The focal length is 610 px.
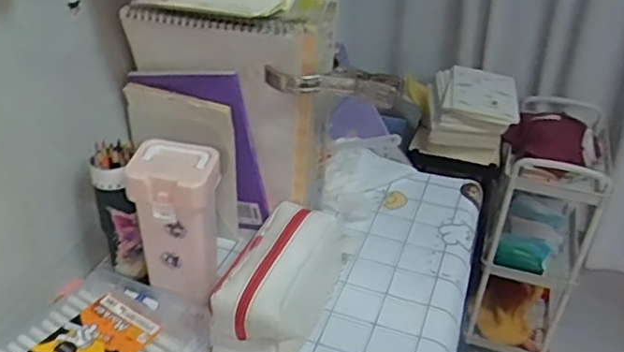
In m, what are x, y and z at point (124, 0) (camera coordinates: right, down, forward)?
(-0.199, -0.187, 0.651)

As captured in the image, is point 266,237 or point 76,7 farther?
point 266,237

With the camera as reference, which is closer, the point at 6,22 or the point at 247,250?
the point at 6,22

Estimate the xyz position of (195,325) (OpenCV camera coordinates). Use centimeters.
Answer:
(-12.1, 15.4, 62.0)

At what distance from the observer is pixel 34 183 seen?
58.9 cm

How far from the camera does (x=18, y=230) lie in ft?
1.943

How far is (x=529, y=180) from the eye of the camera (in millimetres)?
1358

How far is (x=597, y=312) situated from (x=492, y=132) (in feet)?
2.663

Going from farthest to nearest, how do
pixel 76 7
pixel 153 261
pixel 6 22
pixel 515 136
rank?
pixel 515 136 → pixel 153 261 → pixel 76 7 → pixel 6 22

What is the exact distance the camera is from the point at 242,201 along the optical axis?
741 mm

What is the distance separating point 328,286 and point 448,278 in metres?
0.153

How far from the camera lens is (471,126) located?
1.379m

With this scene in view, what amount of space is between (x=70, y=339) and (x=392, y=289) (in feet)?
1.180

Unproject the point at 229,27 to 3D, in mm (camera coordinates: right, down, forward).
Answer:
(-84, -151, 628)

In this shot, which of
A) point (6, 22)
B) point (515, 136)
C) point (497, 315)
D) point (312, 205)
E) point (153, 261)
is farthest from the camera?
point (497, 315)

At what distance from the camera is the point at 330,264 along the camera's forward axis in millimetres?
719

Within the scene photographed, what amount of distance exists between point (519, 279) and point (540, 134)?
35.4 centimetres

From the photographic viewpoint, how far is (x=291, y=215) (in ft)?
2.240

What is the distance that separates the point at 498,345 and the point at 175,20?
1.336 metres

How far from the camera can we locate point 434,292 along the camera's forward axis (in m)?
0.722

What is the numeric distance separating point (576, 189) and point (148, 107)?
1030 millimetres

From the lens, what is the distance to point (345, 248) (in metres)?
0.743
